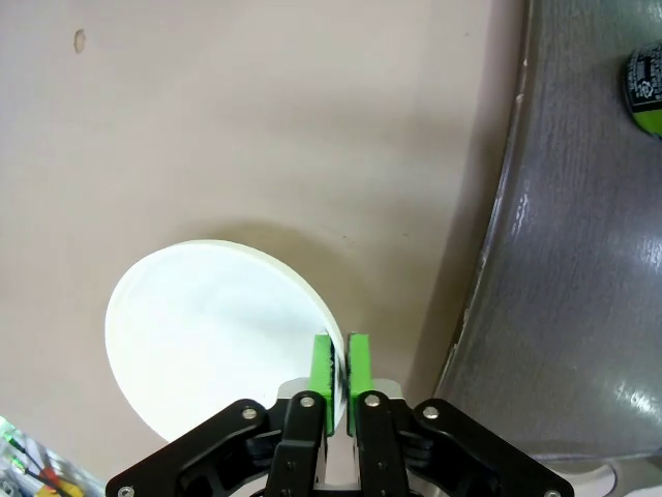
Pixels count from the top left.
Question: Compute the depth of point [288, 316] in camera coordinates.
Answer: approx. 16.9 cm

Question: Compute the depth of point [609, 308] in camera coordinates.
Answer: approx. 17.1 cm

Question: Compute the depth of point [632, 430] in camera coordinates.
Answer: approx. 19.3 cm

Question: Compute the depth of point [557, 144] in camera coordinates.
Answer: approx. 15.3 cm

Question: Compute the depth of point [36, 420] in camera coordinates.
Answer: approx. 24.8 cm

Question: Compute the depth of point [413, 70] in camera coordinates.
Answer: approx. 15.4 cm

